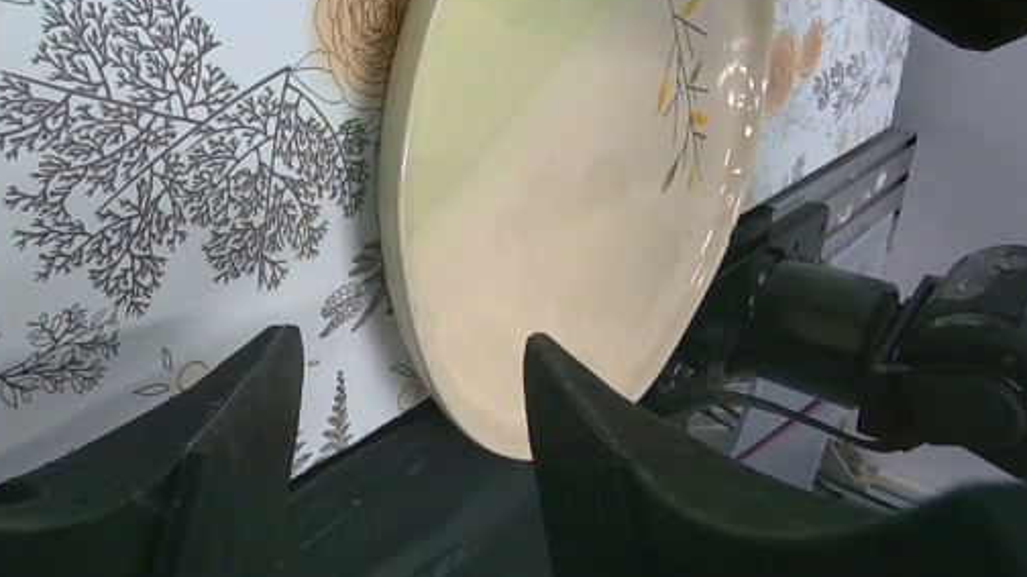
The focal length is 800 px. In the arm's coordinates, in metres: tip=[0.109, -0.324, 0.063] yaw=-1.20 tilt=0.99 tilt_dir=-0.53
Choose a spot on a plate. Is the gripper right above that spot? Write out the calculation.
Plate: at (593, 105)
Going straight down, the gripper lands at: (259, 296)
Offset right in the picture: about 0.128 m
Offset up in the picture: about 0.029 m
Picture right, in the arm's axes = (cos(yaw), sin(yaw)) = (cos(-1.20), sin(-1.20)) = (0.362, -0.932)
Picture up, in the arm's axes = (-sin(yaw), cos(yaw)) = (0.932, 0.362)
Move = offset right * picture right + offset up * picture up = 0.128 * (0.362, -0.932) + 0.029 * (0.932, 0.362) = (0.073, -0.109) m
New position = tip + move = (0.109, -0.324) + (0.073, -0.109) = (0.182, -0.433) m
Distance to move = sqrt(0.073^2 + (-0.109)^2) = 0.131 m
Lined up (within 0.02 m)? 0.131 >= 0.02, so no
